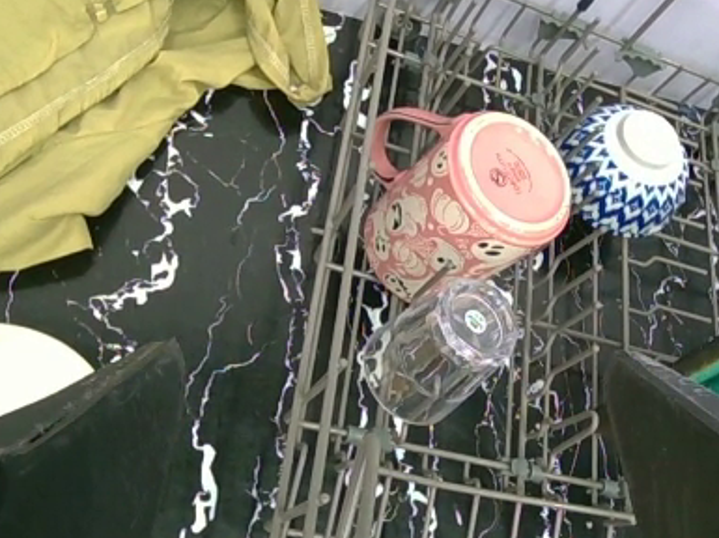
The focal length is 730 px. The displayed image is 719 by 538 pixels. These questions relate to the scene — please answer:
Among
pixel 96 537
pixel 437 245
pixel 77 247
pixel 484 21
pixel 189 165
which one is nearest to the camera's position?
pixel 96 537

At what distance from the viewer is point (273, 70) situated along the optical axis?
1.818 ft

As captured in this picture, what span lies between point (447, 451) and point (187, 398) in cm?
17.9

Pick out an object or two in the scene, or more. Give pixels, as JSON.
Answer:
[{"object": "glass", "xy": [441, 348]}]

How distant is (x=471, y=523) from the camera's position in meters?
0.45

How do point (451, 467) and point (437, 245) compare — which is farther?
point (451, 467)

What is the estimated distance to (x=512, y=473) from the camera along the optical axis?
0.48m

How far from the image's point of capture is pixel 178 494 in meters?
0.45

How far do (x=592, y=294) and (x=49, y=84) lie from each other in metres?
0.41

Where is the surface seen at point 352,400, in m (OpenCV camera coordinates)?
(-0.004, 0.091, 0.502)

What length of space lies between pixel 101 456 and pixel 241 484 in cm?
36.6

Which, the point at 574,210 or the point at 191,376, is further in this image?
the point at 574,210

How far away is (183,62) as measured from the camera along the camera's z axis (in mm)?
538

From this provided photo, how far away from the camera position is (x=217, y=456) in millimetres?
462

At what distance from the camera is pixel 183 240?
51.2cm

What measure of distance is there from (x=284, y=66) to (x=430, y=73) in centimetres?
11.4

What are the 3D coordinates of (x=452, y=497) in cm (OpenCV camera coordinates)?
(6.4, 15.7, 49.4)

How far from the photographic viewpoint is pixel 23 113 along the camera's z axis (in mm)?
470
